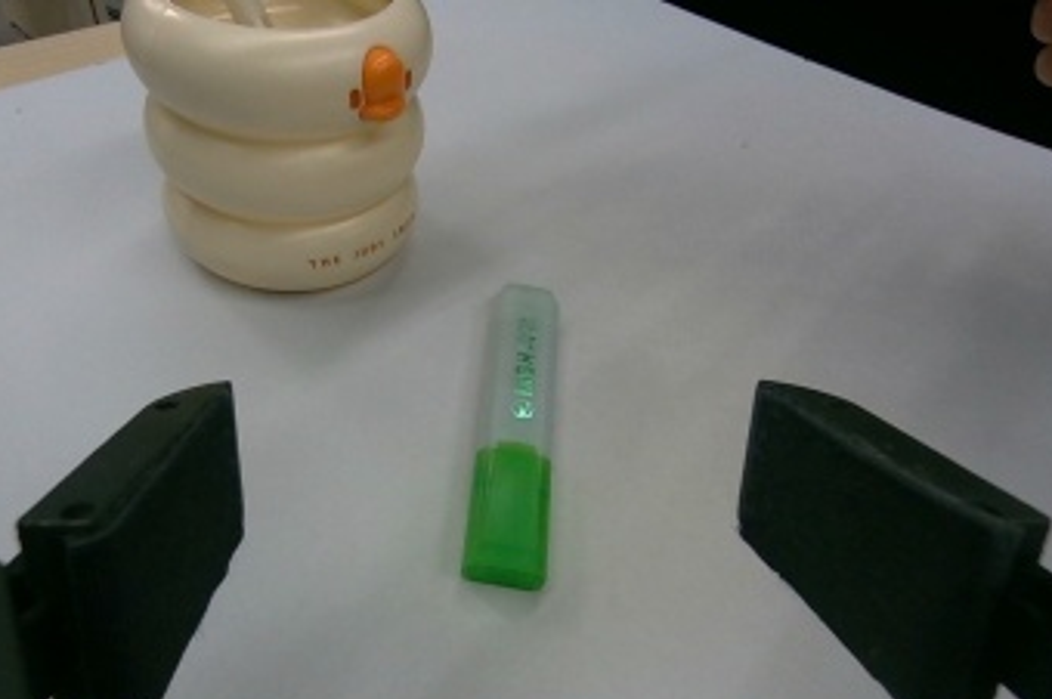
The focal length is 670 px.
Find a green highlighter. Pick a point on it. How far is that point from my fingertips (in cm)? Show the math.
Where the fingertips would meet: pixel (496, 416), depth ≈ 11.4 cm
Green highlighter: pixel (505, 555), depth ≈ 19.0 cm
Forward = object depth - fingertip depth = 19.0 - 11.4 = 7.6 cm
Right of the fingertips ≈ 0.9 cm
Down from the fingertips ≈ 4.4 cm
Distance = sqrt(forward^2 + right^2 + down^2) = sqrt(7.6^2 + 0.9^2 + 4.4^2) = 8.8 cm
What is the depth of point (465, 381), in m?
0.25
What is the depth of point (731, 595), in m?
0.20
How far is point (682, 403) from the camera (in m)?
0.25
